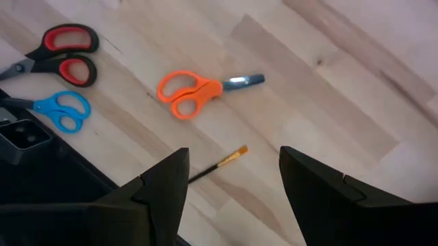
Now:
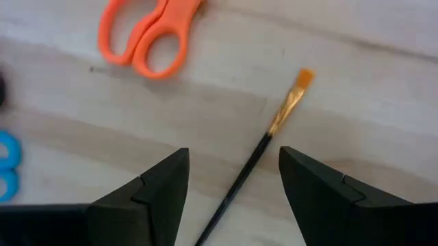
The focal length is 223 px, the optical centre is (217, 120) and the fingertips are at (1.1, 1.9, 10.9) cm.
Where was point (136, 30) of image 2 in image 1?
[179, 91]
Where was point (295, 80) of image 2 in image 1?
[239, 148]
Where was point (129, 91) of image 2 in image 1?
[163, 115]
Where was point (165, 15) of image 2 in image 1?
[196, 94]
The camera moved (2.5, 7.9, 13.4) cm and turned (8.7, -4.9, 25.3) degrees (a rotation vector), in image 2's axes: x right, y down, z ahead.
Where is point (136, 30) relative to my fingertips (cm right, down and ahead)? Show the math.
Match in image 1: (179, 91)
Lens distortion: small
Corrected for the turn = (179, 91) rotated by (-8.7, 4.9, -25.3) degrees = (197, 139)
Parallax in y = 139 - 30 = 109 px
Pixels from centre = 139 - 120 = 19 px
Depth = (focal length * move down - pixels from centre * move ahead) / parallax = (223 * 7.9 - 19 * 13.4) / 109 = (1761.7 - 254.6) / 109 = 1507.1 / 109 = 13.8 cm
Right of the camera = (x - centre x) * depth / focal length = (136 - 217) * 13.8 / 223 = -5.0 cm
Down from the camera = (y - centre y) * depth / focal length = (30 - 120) * 13.8 / 223 = -5.6 cm
From the fingertips = (right, down, depth) - fingertips = (-5.0, -5.6, 13.8) - (1.1, 1.9, 10.9) = (-6.1, -7.5, 2.9) cm
Between the fingers? no
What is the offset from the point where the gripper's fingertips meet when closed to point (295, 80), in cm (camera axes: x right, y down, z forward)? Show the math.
Match in image 1: (239, 148)
Lens distortion: small
Corrected for the turn = (239, 148) rotated by (-8.7, 4.9, -25.3) degrees = (277, 166)
Parallax in y = 166 - 80 = 86 px
Pixels from centre = 166 - 120 = 46 px
Depth = (focal length * move down - pixels from centre * move ahead) / parallax = (223 * 7.9 - 46 * 13.4) / 86 = (1761.7 - 616.4) / 86 = 1145.3 / 86 = 13.3 cm
Right of the camera = (x - centre x) * depth / focal length = (295 - 217) * 13.3 / 223 = 4.7 cm
Down from the camera = (y - centre y) * depth / focal length = (80 - 120) * 13.3 / 223 = -2.4 cm
From the fingertips = (right, down, depth) - fingertips = (4.7, -2.4, 13.3) - (1.1, 1.9, 10.9) = (3.6, -4.3, 2.4) cm
Between the fingers? no
